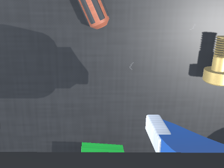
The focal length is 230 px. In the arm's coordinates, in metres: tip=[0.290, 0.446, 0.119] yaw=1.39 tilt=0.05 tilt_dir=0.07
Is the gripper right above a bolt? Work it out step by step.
Bolt: pixel (219, 64)
Going straight down, the gripper lands at: (77, 84)
Offset right in the picture ≈ 0.098 m
Offset up in the picture ≈ 0.020 m
Picture right, in the arm's axes = (cos(yaw), sin(yaw)) = (cos(1.39), sin(1.39)) = (0.180, 0.984)
Picture up, in the arm's axes = (-sin(yaw), cos(yaw)) = (-0.984, 0.180)
Move = offset right * picture right + offset up * picture up = 0.098 * (0.180, 0.984) + 0.020 * (-0.984, 0.180) = (-0.002, 0.100) m
New position = tip + move = (0.290, 0.446) + (-0.002, 0.100) = (0.288, 0.546) m
Length of the move = sqrt((-0.002)^2 + 0.100^2) = 0.100 m
Lined up (within 0.02 m)? 0.100 >= 0.02, so no
